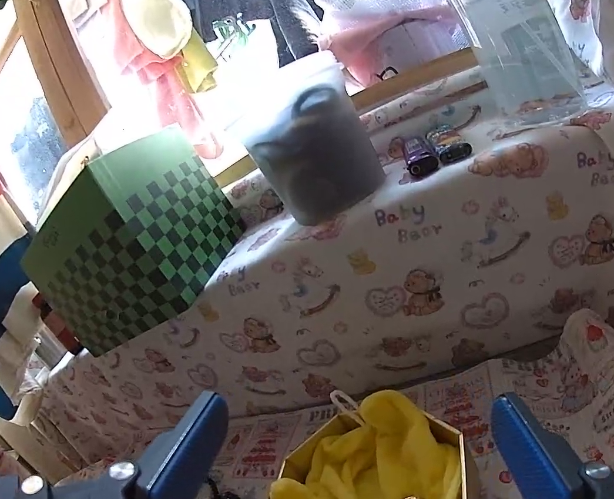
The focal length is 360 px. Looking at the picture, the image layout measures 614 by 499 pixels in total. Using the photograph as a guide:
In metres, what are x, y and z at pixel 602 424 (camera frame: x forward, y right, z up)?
(0.134, 0.165, -0.095)

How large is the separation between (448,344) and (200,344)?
20.9 cm

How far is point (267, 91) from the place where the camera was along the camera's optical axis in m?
0.218

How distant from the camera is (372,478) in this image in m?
0.188

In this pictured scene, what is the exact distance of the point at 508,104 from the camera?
21.5 cm

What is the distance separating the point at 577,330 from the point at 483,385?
7.7 centimetres

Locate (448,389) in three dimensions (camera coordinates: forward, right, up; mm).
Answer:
(230, 101, -100)

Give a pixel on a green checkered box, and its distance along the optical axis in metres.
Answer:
(128,241), 0.233 metres

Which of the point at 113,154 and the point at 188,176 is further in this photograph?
the point at 188,176

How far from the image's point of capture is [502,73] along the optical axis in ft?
0.664

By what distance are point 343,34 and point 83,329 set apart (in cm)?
39.7

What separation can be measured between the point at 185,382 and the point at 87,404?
0.801ft

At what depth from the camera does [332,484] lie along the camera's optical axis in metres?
0.184

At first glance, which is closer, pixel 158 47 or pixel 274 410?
pixel 274 410

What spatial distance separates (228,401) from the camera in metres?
0.341

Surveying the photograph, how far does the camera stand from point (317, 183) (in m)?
0.238

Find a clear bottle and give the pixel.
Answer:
(510,17)

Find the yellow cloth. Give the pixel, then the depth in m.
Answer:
[363,488], 0.184 m

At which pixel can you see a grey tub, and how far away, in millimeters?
(316, 158), 230 millimeters

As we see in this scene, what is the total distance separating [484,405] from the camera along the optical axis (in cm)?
19.9

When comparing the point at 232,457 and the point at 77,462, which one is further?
the point at 77,462
